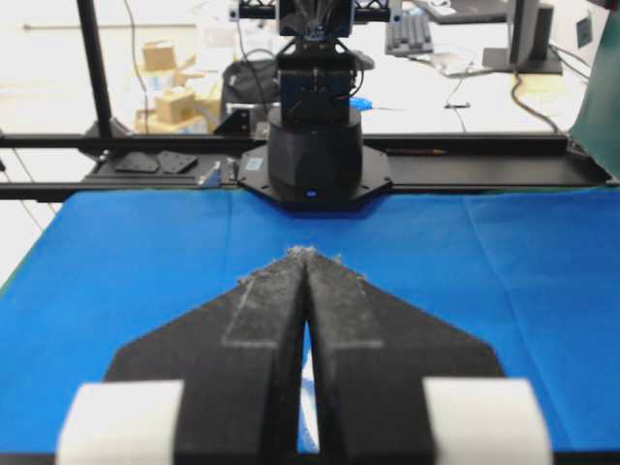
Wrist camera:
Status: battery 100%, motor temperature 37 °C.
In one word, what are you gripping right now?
Nothing
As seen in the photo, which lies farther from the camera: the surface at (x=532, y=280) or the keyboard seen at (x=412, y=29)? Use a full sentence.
Between the surface at (x=532, y=280) and the keyboard seen at (x=412, y=29), the object deeper in the scene is the keyboard seen at (x=412, y=29).
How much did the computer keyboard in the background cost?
Can't tell from a photo.
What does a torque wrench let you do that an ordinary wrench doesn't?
It lets you tighten a fastener to a specific, set torque.
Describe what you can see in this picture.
A dark gripper points out over a surface covered in blue material, with a black robot arm base on the far side and a cluttered area with cardboard boxes and computer equipment behind it.
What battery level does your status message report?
My status message reports the battery at 100%.
